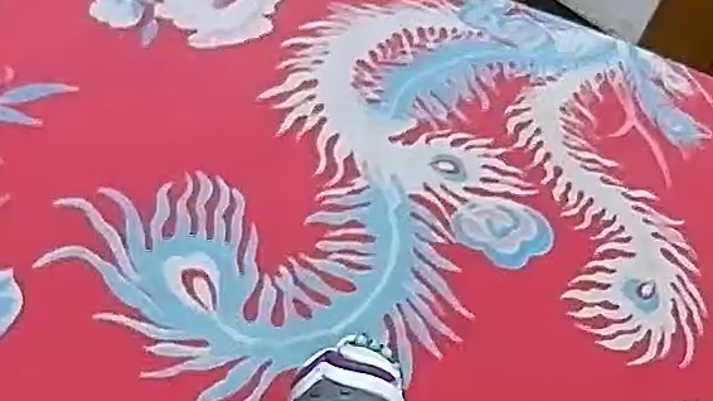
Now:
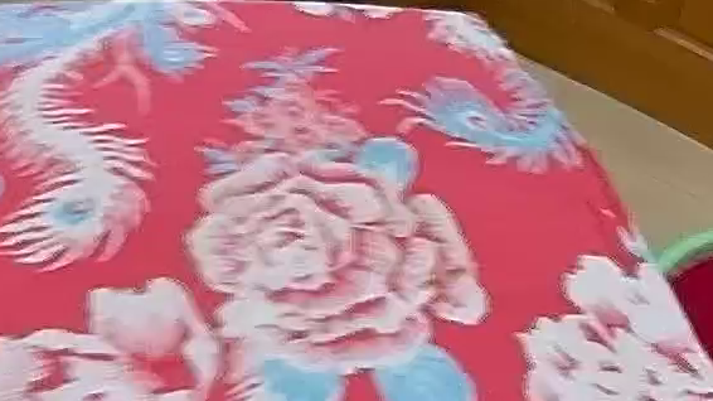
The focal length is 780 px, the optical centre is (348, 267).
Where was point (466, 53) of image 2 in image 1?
out of view
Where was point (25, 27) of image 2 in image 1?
[507, 28]
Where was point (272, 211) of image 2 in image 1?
out of view
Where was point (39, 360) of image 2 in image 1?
out of view
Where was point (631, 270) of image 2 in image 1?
out of view
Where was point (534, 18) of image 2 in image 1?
out of view
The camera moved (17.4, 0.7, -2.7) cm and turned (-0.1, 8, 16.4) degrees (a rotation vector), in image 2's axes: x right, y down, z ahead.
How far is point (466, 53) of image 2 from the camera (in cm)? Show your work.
Match in image 1: out of view, so can't triangulate
Depth ≈ 44.4 cm
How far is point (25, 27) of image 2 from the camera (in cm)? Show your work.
Match in image 1: (507, 28)
Lens distortion: too large to triangulate
Depth ≈ 39.9 cm
